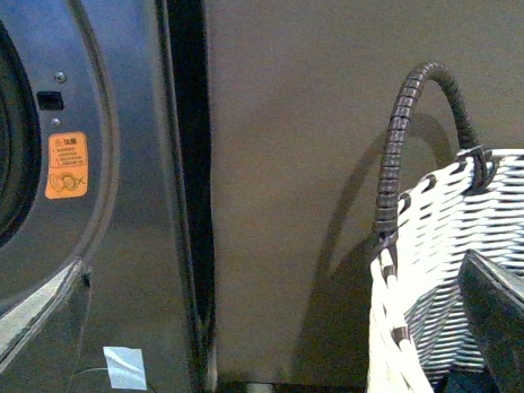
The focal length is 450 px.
> Left or right of the claw is the white woven basket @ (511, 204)?
Right.
> How far to the side of the end effector does the dark handle lie (millimeters)? Roughly is fine.
Right: 112 mm.
> What is the depth gap between the gripper fingertips and the dark handle, along the approach direction only (millimeters)? Roughly is fine.
Roughly 182 mm.
> Advance the TCP 300 mm along its approach direction: would it remain short of the white woven basket?
No.
